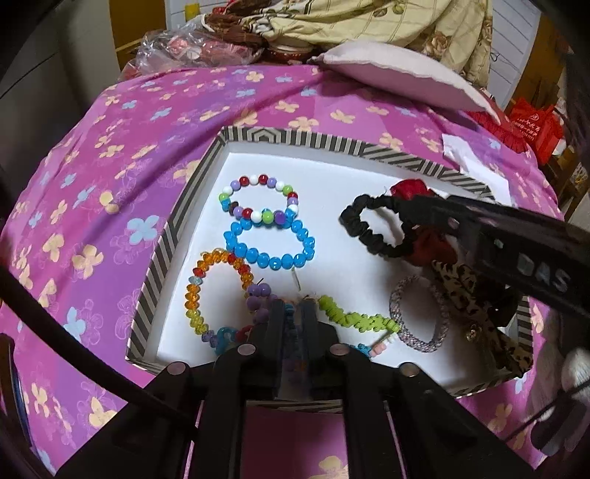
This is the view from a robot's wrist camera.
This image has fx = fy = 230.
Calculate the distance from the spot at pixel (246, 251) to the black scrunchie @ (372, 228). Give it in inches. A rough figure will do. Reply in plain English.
That's roughly 4 inches.
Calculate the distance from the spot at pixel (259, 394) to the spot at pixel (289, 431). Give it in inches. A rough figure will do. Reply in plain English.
That's roughly 4 inches.
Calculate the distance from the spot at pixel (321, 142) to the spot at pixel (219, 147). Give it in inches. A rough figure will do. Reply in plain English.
That's roughly 4 inches.
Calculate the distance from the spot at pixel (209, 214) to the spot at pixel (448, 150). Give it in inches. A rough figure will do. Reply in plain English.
That's roughly 14 inches.
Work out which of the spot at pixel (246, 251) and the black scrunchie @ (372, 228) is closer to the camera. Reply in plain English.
The spot at pixel (246, 251) is nearer.
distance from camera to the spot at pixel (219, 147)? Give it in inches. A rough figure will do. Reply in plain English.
Somewhere near 8 inches.
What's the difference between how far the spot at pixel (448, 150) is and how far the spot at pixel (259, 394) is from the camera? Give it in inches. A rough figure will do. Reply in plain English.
The spot at pixel (448, 150) sits 9 inches further back.
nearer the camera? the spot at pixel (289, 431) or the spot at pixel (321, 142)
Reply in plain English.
I'd say the spot at pixel (289, 431).
